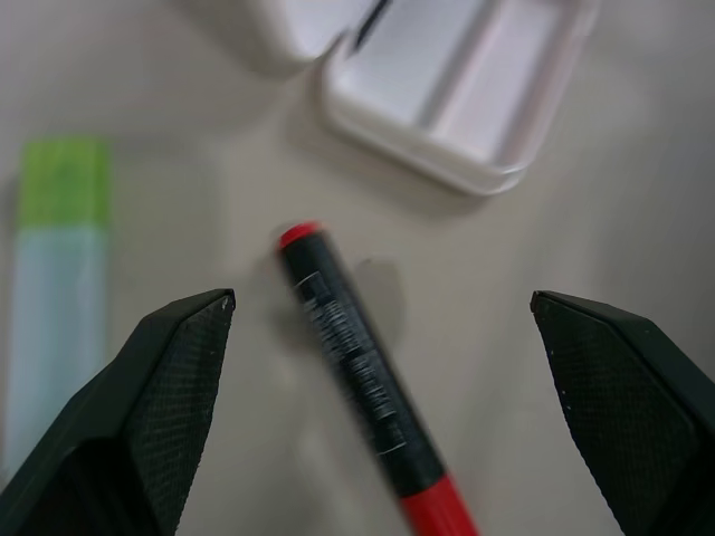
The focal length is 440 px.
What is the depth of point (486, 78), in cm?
17.6
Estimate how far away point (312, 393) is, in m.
0.14
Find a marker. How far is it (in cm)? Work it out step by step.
Pixel: (358, 380)
Opposite edges: (348, 399), (396, 375)
Span in the image = sqrt((396 - 348)^2 + (399 - 375)^2) = 54 px
Real span: about 1.6 cm
Depth = focal length * real span / span in the image = 440 * 1.6 / 54 = 13.0 cm
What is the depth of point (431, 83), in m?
0.17
